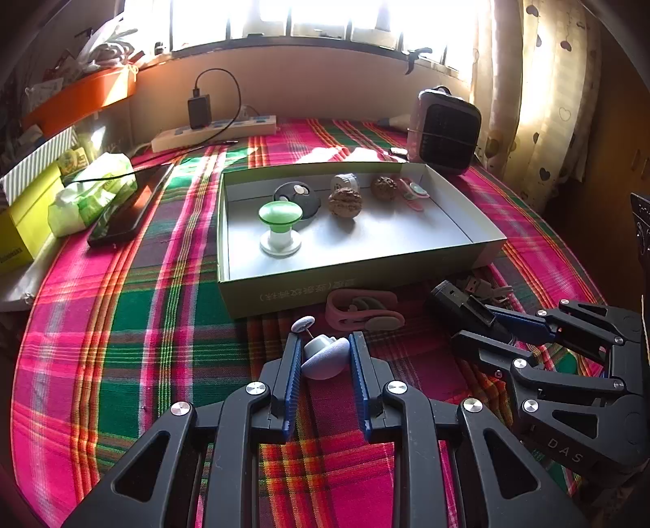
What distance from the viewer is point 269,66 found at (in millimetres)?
408

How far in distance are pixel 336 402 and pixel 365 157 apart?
34.8 cm

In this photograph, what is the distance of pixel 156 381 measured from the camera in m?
0.118

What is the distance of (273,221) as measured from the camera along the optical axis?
17.1 cm

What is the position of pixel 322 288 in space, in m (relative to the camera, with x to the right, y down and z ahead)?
(-0.001, 0.008, 0.153)

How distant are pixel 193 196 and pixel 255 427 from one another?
26.4 cm

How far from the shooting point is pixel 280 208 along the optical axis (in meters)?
0.181

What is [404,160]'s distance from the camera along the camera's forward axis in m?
0.367

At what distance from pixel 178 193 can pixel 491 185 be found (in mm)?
513

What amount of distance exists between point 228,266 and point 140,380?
0.105 m

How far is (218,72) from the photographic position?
1.269 ft

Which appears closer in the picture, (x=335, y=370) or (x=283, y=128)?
(x=335, y=370)

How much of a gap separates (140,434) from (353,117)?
0.689 meters

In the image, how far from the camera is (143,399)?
10.9cm

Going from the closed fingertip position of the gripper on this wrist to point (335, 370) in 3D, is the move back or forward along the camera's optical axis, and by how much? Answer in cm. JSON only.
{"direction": "back", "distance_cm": 2.2}

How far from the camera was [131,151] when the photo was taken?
385 millimetres

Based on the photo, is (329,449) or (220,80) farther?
(220,80)

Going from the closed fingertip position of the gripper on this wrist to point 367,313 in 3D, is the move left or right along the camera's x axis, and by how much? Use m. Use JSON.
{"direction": "right", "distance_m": 0.025}

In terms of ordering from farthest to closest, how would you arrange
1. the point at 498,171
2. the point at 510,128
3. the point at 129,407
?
the point at 498,171 → the point at 510,128 → the point at 129,407

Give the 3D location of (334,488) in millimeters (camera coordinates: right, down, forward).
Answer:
(5, 106, 92)

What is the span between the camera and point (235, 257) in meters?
0.187

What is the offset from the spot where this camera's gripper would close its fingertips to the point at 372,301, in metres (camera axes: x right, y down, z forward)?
(0.031, -0.018, 0.027)

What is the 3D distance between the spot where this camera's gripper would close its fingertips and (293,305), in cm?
3.7

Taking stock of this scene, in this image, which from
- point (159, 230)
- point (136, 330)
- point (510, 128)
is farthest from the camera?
point (510, 128)

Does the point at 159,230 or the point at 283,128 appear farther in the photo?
the point at 283,128

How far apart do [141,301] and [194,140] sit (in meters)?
0.368

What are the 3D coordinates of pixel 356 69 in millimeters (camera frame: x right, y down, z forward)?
(77, -495, 445)
